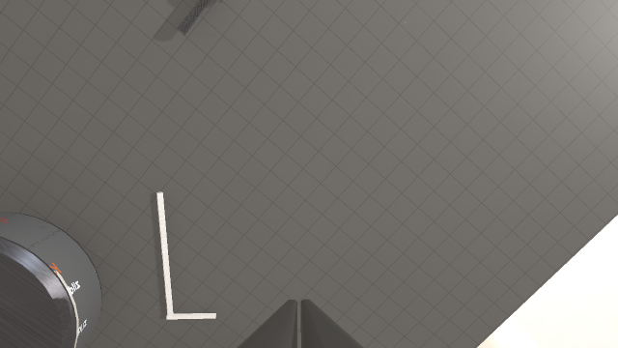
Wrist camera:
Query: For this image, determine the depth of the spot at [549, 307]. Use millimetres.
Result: 1215 millimetres
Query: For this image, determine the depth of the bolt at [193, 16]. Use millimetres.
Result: 187 millimetres
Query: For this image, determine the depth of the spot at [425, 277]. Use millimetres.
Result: 226 millimetres
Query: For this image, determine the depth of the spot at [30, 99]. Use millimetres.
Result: 200 millimetres
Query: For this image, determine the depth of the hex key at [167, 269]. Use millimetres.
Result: 218 millimetres
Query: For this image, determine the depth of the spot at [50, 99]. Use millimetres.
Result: 201 millimetres
